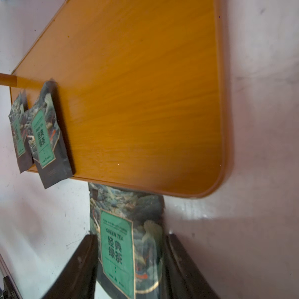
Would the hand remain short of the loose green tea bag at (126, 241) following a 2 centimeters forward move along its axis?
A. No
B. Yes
A
